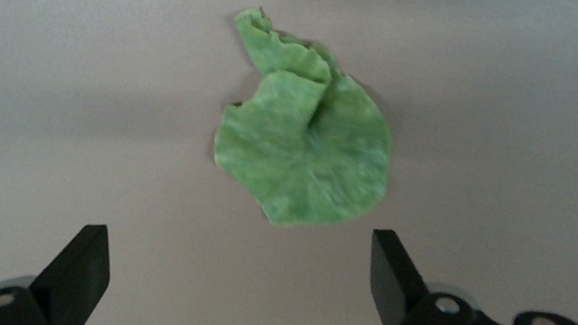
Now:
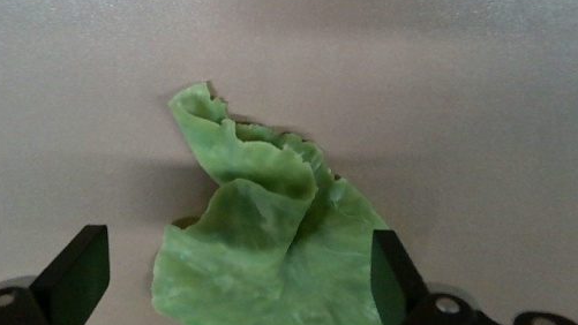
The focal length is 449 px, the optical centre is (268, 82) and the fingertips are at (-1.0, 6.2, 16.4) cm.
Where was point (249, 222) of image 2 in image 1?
[284, 101]
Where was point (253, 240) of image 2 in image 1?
[286, 113]
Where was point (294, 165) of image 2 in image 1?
[317, 62]
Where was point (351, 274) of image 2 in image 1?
[350, 144]
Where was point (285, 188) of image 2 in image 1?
[310, 77]
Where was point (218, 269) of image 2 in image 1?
[260, 137]
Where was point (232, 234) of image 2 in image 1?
[272, 109]
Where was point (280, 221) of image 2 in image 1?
[305, 101]
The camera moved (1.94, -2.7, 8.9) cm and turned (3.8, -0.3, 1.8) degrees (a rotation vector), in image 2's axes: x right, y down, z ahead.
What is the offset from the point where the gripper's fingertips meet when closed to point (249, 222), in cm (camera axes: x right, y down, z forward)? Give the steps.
Same point in image 1: (284, 101)
Lens distortion: small
With the camera's turn undone = (284, 101) rotated by (-3.8, 0.3, -1.8) degrees = (288, 130)
Shift in y = 130 - 222 = -92 px
Pixels from centre = 130 - 82 = 48 px
Depth = (focal length × move down - pixels from centre × move ahead) / shift = (449 × (-2.7) - 48 × 8.9) / (-92) = (-1212.3 - 427.2) / (-92) = -1639.5 / (-92) = 17.8 cm
Right of the camera = (x - centre x) × depth / focal length = (249 - 268) × 17.8 / 449 = -0.8 cm
Down from the camera = (y - centre y) × depth / focal length = (222 - 82) × 17.8 / 449 = 5.6 cm
From the fingertips = (right, down, depth) - fingertips = (-0.8, 5.6, 17.8) - (-1.0, 6.2, 16.4) = (0.2, -0.6, 1.4) cm
Between the fingers? maybe
